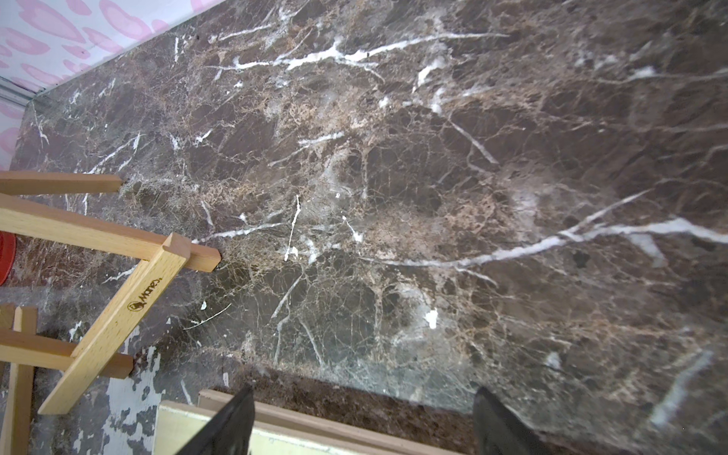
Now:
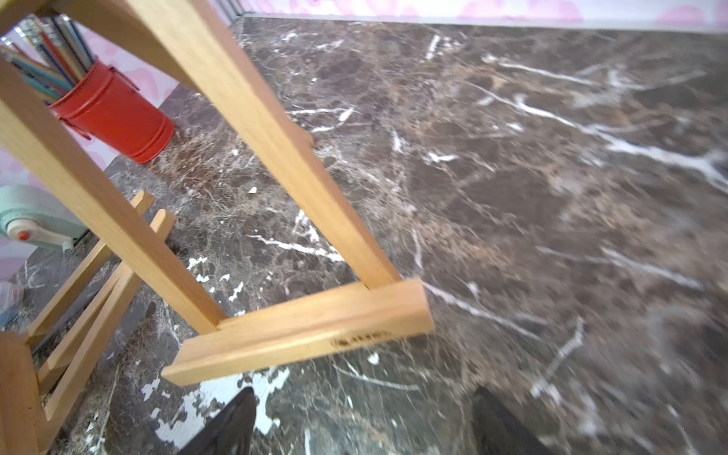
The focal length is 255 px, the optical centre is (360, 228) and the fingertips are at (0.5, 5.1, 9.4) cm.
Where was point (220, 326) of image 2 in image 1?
[74, 354]
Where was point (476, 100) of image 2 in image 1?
[212, 78]
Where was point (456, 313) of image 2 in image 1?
[238, 240]
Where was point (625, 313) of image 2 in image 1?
[315, 175]
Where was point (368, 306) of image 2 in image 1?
[146, 270]
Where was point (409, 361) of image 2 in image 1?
[222, 291]
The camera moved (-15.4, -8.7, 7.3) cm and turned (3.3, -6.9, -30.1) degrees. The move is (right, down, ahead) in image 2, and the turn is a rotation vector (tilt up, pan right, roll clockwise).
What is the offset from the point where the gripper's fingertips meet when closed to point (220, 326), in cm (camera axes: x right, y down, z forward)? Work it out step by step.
Same point in image 1: (74, 354)
Lens distortion: small
With the camera's turn undone = (74, 354) rotated by (-3.3, 6.9, 30.1) degrees = (108, 218)
Shift in x = 108 − 220 = -112 px
Pixels from centre = 108 − 360 = -252 px
Depth = (focal length × move right − pixels from centre × move ahead) ÷ shift = (255 × (-15.4) − (-252) × 7.3) ÷ (-112) = (-3927 − (-1839.6)) ÷ (-112) = -2087.4 ÷ (-112) = 18.6 cm
Right of the camera ≈ -10.2 cm
Down from the camera ≈ 6.7 cm
Offset = (right, down, depth) − fingertips = (-10.2, 6.7, 18.6) − (0.5, 5.1, 9.4) = (-10.7, 1.6, 9.2) cm
Between the fingers? no
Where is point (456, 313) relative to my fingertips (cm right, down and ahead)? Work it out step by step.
Same point in image 1: (238, 240)
Lens distortion: small
With the camera's turn undone = (238, 240) rotated by (-3.3, 6.9, 30.1) degrees = (279, 201)
Shift in x = 279 − 456 = -177 px
Pixels from centre = 279 − 360 = -81 px
Depth = (focal length × move right − pixels from centre × move ahead) ÷ shift = (255 × (-15.4) − (-81) × 7.3) ÷ (-177) = (-3927 − (-591.3)) ÷ (-177) = -3335.7 ÷ (-177) = 18.8 cm
Right of the camera ≈ 7.1 cm
Down from the camera ≈ 5.9 cm
Offset = (right, down, depth) − fingertips = (7.1, 5.9, 18.8) − (0.5, 5.1, 9.4) = (6.6, 0.8, 9.4) cm
Between the fingers? no
